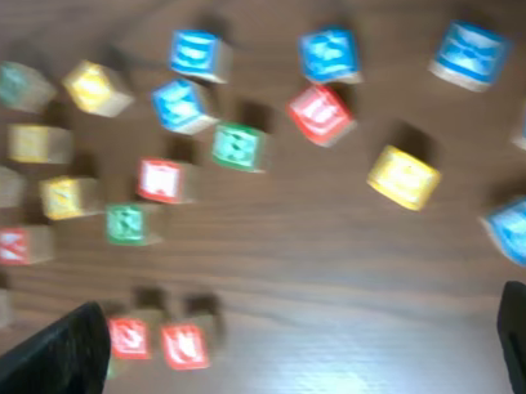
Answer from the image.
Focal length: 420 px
Which direction, right or left, would a robot push the block at (402, 178) to get it to the green-lettered cube at (239, 144)?

left

Is the green-lettered cube at (239, 144) less than 2 centimeters wide from edge to edge?

no

